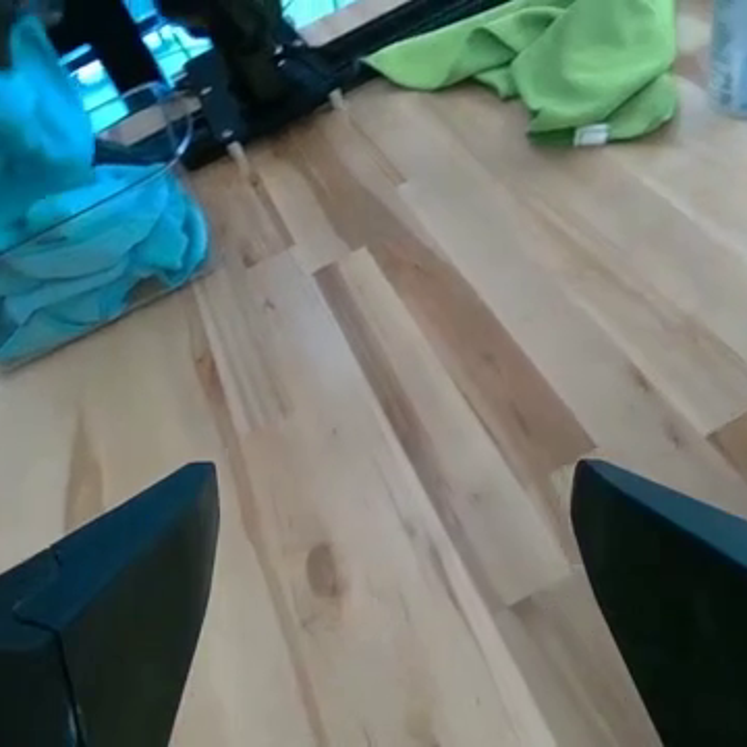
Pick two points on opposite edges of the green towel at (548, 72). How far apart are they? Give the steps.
Real size ≈ 25.1 cm
Edges: (378, 72), (667, 72)
Size in pixels = 667 - 378 = 289 px
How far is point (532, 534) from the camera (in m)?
0.324
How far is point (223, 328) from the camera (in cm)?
49.3
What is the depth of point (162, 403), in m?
0.465
